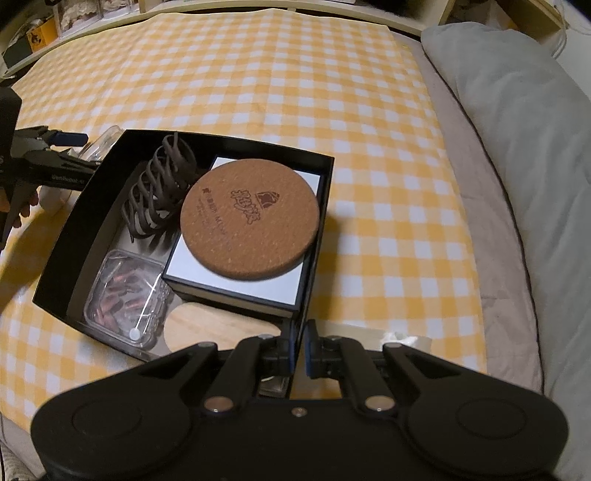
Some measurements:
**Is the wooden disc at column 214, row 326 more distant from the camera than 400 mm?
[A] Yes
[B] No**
[B]

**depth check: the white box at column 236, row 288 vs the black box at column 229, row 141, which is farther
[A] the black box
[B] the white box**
[A]

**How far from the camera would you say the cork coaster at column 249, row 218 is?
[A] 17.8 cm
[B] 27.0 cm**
[A]

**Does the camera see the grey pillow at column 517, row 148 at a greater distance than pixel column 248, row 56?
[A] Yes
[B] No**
[B]

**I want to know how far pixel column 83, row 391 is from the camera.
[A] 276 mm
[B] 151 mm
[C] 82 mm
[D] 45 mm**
[D]

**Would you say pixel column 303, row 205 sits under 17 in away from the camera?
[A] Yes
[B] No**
[A]

